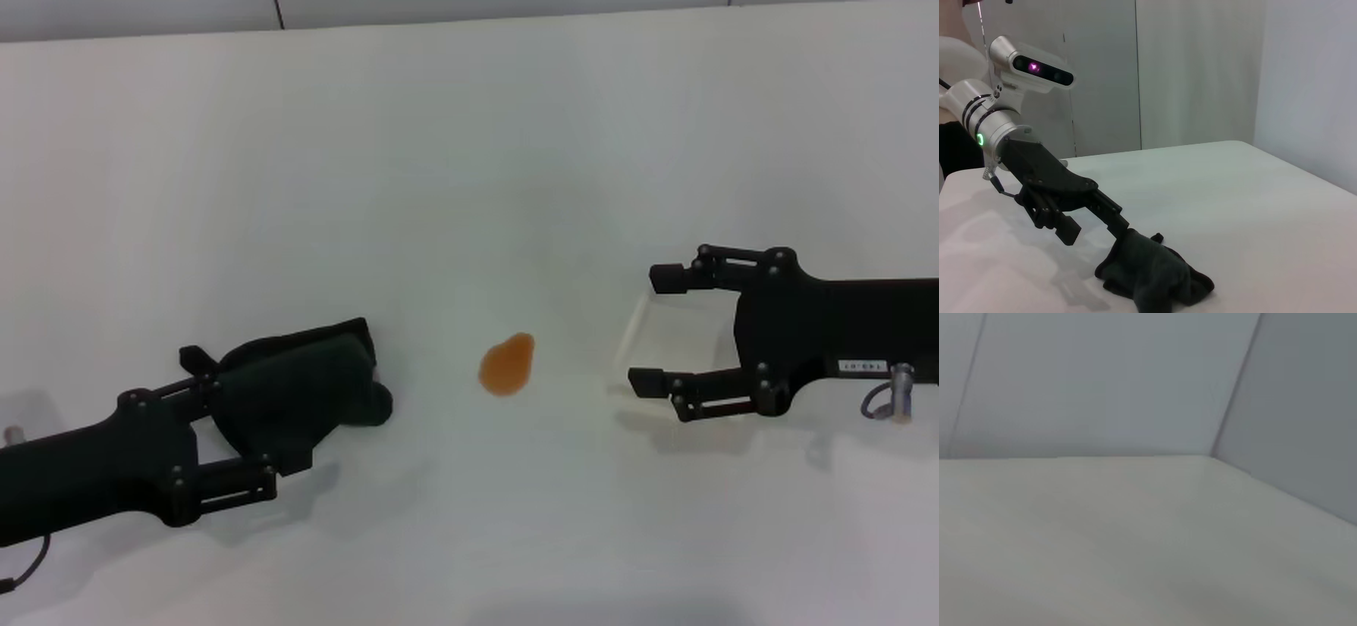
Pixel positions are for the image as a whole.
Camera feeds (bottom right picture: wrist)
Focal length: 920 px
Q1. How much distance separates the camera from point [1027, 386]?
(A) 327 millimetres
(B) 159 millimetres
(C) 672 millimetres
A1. C

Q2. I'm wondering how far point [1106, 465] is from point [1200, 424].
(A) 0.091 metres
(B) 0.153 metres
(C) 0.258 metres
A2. B

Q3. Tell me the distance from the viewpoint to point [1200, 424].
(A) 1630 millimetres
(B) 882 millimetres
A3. B

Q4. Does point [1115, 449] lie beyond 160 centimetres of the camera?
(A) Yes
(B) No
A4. B

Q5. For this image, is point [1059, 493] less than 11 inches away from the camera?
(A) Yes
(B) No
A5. B

